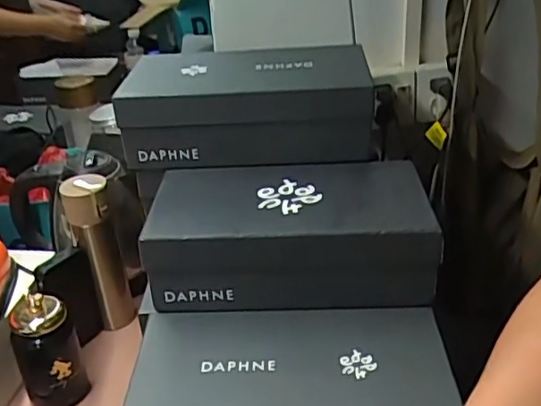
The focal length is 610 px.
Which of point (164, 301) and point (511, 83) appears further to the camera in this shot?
point (511, 83)

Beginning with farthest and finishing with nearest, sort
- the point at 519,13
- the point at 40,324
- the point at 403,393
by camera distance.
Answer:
the point at 519,13 → the point at 40,324 → the point at 403,393

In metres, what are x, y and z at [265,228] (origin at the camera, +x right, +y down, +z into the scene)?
(-0.005, 0.025, 0.602)

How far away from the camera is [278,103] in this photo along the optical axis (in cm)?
68.2

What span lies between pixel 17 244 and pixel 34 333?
0.929 feet

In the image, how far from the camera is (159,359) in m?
0.581

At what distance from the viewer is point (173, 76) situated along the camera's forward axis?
0.728 metres

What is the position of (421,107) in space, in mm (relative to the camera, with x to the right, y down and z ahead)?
(230, -145, 930)

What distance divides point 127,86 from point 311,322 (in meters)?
0.331

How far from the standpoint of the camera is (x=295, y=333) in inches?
23.84

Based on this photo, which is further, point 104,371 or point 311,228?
point 104,371

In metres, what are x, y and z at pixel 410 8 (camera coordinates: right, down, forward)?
(0.209, -0.290, 0.910)

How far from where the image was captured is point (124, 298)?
0.919m

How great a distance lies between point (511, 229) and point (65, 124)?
88.7cm

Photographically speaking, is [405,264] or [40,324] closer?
[405,264]

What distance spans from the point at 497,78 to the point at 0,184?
31.63 inches

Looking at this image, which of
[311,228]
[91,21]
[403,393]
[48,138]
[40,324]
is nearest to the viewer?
[403,393]

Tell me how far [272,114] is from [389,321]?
0.853 feet

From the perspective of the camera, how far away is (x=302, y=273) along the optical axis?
0.614 metres

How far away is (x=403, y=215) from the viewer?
1.994 feet

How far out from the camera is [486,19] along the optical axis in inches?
33.58

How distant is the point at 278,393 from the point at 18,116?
1102 mm

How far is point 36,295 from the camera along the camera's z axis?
28.56 inches
